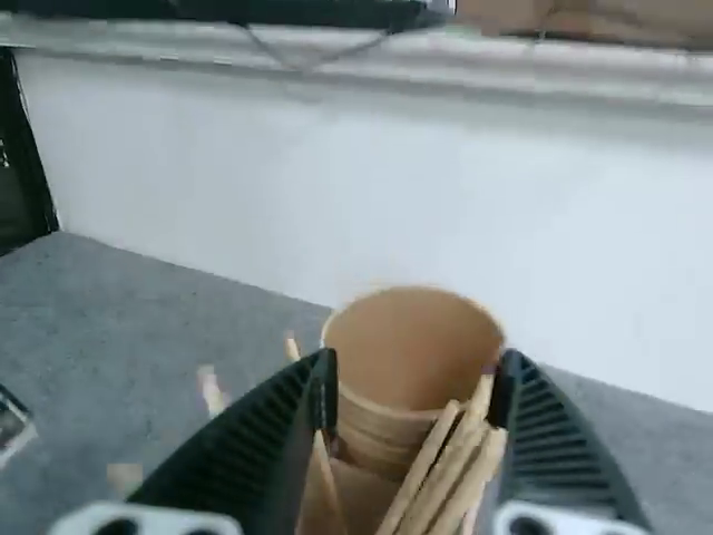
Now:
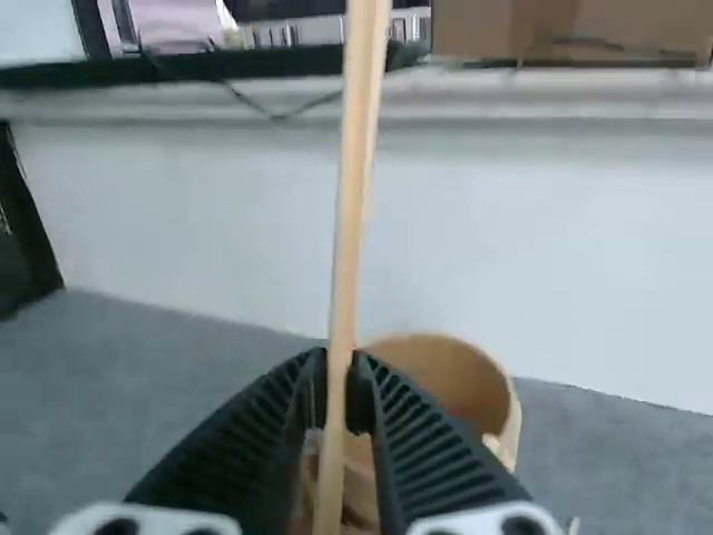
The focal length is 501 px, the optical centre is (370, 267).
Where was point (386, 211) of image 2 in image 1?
[392, 173]
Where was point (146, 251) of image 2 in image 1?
[145, 195]
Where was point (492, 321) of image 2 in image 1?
[486, 290]
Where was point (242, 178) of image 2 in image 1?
[250, 129]
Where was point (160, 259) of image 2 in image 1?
[160, 204]
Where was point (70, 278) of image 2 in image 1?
[65, 217]
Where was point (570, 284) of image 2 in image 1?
[565, 259]
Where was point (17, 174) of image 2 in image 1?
[18, 105]
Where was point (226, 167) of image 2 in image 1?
[235, 116]
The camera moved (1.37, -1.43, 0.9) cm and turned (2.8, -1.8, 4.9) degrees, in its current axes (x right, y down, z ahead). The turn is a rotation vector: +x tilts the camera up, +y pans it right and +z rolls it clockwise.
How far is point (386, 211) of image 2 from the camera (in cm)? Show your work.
Match in image 1: (392, 173)
Lens distortion: small
With the camera's turn undone = (392, 173) rotated by (-2.8, 1.8, -4.9) degrees = (401, 196)
Parallax in x = 401 − 386 = 15 px
Pixels from centre = 401 − 370 = 31 px
Depth = (focal length × move right − pixels from centre × move ahead) ÷ parallax = (501 × 1.37 − 31 × 0.9) ÷ 15 = (686.37 − 27.9) ÷ 15 = 658.47 ÷ 15 = 43.9 cm
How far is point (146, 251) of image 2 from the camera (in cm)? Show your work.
Match in image 1: (145, 195)
Lens distortion: small
With the camera's turn undone = (145, 195) rotated by (-2.8, 1.8, -4.9) degrees = (161, 239)
Parallax in x = 161 − 146 = 15 px
Pixels from centre = 161 − 370 = -209 px
Depth = (focal length × move right − pixels from centre × move ahead) ÷ parallax = (501 × 1.37 − (-209) × 0.9) ÷ 15 = (686.37 − (-188.1)) ÷ 15 = 874.47 ÷ 15 = 58.3 cm
